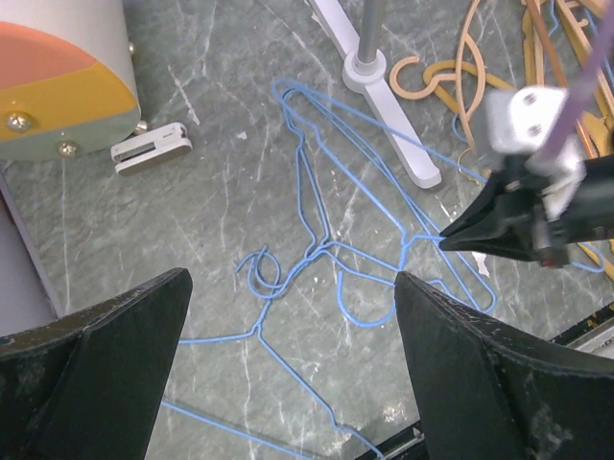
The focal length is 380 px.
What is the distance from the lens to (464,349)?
0.091 metres

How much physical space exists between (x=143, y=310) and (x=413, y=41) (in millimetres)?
552

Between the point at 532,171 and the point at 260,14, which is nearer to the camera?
the point at 532,171

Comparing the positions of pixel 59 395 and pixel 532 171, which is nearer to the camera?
pixel 59 395

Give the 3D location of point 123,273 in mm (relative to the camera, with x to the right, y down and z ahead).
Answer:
(-244, 55, 500)

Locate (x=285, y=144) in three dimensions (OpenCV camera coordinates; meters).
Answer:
(-0.028, -0.121, 0.517)

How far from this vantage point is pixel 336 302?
481mm

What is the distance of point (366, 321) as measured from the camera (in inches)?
18.75

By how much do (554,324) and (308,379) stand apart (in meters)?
0.316

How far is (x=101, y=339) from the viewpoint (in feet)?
0.297

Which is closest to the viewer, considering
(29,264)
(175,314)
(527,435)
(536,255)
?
(527,435)

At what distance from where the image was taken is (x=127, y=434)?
0.103 meters

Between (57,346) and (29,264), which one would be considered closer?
(57,346)

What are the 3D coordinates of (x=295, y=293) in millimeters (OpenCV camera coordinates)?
(-14, 79, 486)

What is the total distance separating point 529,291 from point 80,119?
1.907 feet

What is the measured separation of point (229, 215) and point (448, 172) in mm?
298

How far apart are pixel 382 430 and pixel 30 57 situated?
535mm

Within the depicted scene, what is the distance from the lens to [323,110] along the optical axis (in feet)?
1.708

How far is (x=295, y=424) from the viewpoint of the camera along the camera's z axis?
0.461 meters

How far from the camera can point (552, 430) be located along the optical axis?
6.1 centimetres

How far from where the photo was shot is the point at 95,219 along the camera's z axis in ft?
1.682

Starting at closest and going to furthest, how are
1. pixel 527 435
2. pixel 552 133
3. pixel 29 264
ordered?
pixel 527 435 < pixel 552 133 < pixel 29 264

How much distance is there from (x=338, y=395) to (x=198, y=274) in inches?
9.27
